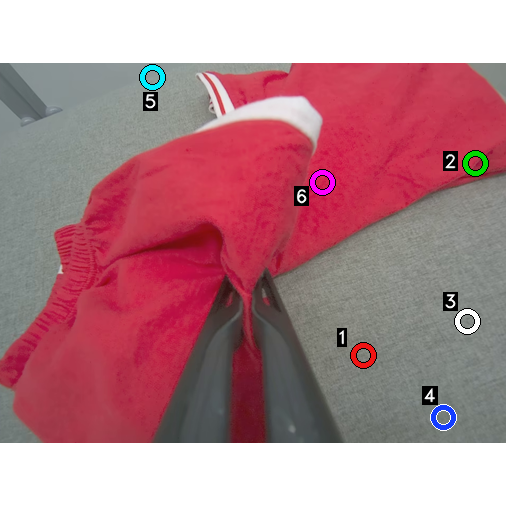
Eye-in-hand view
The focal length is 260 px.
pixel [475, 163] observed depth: 0.173 meters
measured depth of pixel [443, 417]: 0.137 meters
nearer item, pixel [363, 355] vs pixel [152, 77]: Pixel [363, 355]
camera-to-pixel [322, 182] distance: 0.166 meters
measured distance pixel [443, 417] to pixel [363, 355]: 0.049 meters
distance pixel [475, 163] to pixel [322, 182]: 0.103 meters
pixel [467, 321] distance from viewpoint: 0.154 meters
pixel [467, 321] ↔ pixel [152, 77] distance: 0.378 meters
